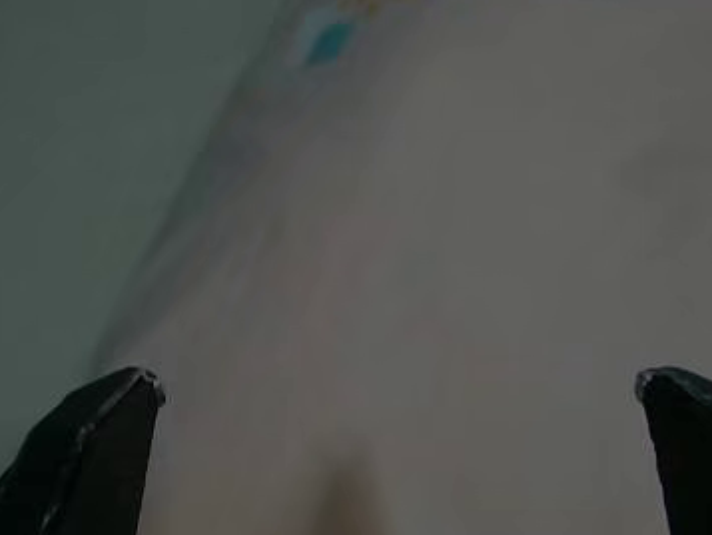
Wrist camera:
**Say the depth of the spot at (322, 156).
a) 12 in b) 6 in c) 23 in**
a

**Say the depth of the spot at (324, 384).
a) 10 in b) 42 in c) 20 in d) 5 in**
a

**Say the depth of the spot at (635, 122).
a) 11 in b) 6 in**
a

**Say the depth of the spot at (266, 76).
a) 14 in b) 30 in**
a

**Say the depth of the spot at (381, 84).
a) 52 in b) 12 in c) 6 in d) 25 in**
b

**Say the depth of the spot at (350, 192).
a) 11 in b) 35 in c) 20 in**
a

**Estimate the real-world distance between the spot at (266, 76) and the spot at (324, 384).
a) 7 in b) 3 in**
a

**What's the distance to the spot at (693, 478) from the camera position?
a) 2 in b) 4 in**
b

